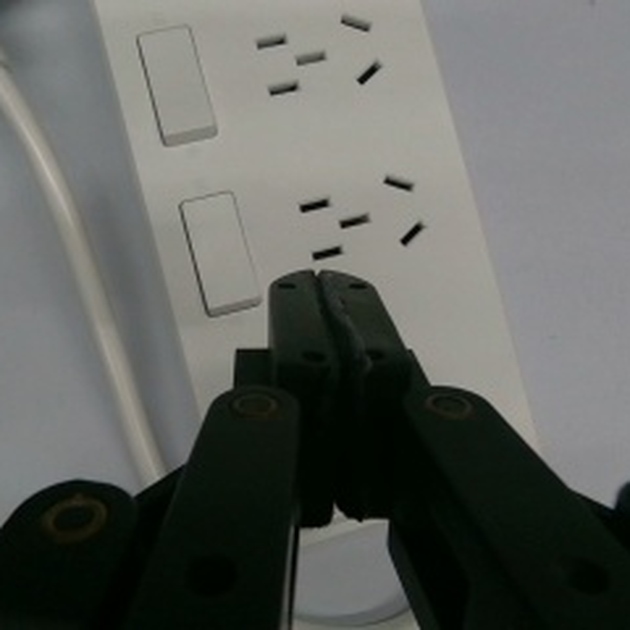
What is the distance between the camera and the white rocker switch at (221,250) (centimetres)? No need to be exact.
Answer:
approximately 14 cm
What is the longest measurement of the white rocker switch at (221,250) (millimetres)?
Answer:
approximately 29 mm
